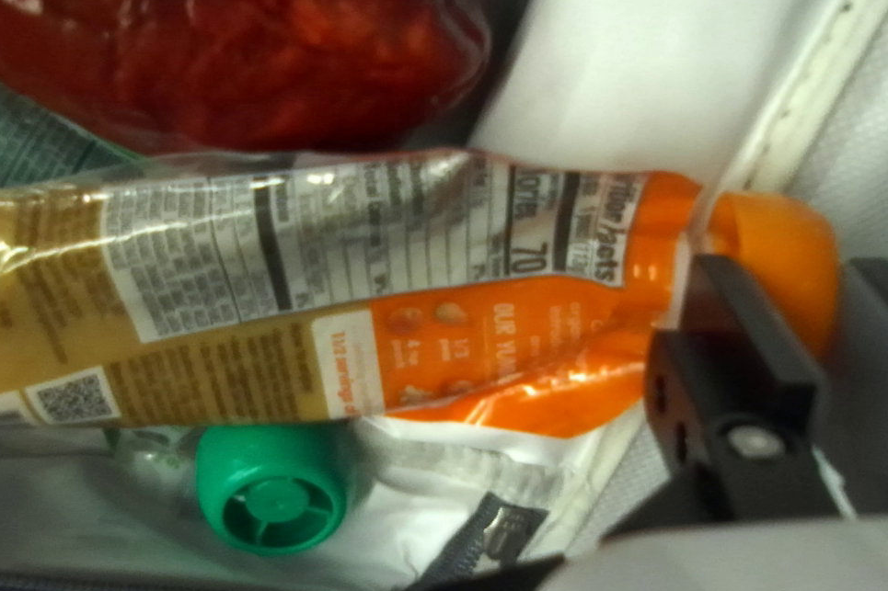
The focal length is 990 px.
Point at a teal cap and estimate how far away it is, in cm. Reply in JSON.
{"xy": [272, 494], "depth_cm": 19.4}
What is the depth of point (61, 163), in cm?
18.2
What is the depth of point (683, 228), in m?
0.166
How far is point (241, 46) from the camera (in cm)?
13.5
